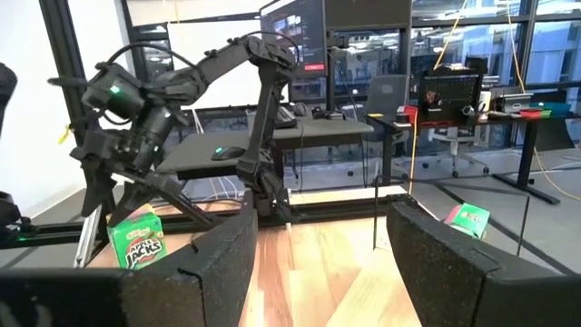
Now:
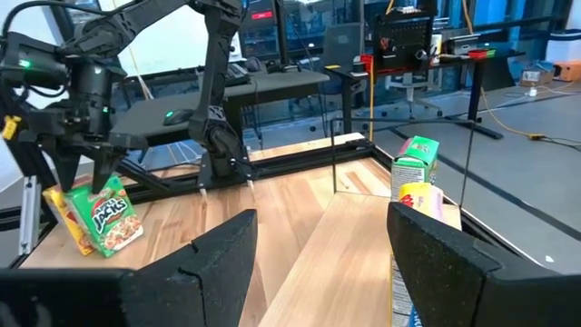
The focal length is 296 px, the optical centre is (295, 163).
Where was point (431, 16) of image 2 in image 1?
[480, 74]
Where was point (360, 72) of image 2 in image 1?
[403, 122]
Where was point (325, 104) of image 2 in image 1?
[365, 150]
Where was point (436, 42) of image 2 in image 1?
[484, 99]
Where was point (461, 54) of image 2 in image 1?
[512, 113]
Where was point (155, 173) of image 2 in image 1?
[199, 205]
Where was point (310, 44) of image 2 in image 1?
[354, 91]
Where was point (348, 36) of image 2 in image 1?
[392, 87]
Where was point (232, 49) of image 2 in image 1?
[282, 97]
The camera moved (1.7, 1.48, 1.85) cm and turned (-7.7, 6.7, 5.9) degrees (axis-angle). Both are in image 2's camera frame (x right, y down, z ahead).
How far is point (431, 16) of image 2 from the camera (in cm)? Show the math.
Same point in image 1: (480, 74)
Lens distortion: small
Corrected for the turn = (480, 74) rotated by (7.7, -6.7, -5.9) degrees = (432, 19)
Shift in y = 19 − 16 = 3 px, too small to triangulate
Depth by eye ≈ 226.8 cm
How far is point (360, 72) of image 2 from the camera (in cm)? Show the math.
Same point in image 1: (403, 122)
Lens distortion: small
Corrected for the turn = (403, 122) rotated by (7.7, -6.7, -5.9) degrees = (361, 73)
Shift in x = 361 − 360 = 1 px, too small to triangulate
Depth by eye ≈ 248.4 cm
